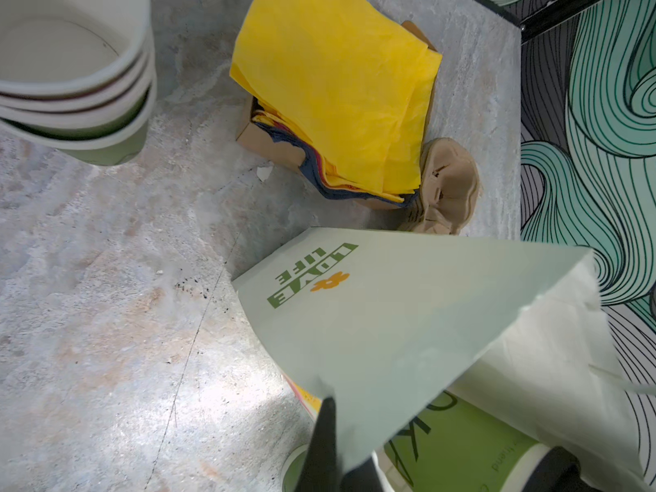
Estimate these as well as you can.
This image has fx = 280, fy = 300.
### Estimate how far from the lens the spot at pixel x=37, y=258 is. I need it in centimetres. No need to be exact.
23

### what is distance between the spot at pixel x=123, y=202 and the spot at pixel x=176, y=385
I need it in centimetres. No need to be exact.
17

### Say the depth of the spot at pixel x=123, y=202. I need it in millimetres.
257

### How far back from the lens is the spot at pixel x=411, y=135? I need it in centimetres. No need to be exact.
36

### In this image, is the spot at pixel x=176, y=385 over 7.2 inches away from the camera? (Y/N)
Y.

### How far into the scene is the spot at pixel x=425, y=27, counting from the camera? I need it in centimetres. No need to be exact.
44

